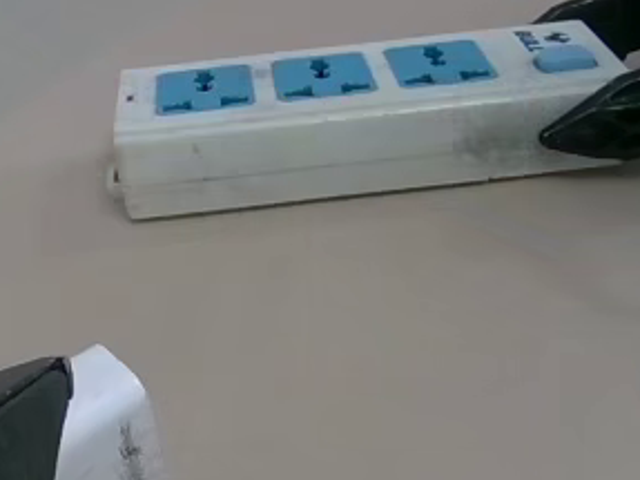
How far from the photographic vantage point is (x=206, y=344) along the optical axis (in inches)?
9.53

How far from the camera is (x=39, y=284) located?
0.27m

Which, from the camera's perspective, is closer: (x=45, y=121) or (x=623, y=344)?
(x=623, y=344)

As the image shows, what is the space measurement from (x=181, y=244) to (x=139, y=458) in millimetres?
101

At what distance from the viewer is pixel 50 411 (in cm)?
9.1

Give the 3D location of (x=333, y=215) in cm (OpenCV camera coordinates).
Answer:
(0.4, -0.8, 29.3)

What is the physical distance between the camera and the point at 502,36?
0.32 metres

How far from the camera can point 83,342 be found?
9.61 inches

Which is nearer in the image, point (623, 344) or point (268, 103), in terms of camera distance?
point (623, 344)

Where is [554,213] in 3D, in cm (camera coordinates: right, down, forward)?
(7.5, -0.8, 29.0)

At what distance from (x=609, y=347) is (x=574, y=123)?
0.08 metres

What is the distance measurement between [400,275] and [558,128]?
7.4 centimetres

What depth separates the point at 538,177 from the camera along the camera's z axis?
0.31 m

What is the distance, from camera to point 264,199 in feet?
0.98

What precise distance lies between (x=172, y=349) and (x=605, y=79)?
0.16 m

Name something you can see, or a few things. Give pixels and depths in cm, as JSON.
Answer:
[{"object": "charger", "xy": [99, 467], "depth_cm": 18.6}]

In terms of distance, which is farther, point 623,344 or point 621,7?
point 621,7

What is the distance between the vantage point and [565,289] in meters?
0.26
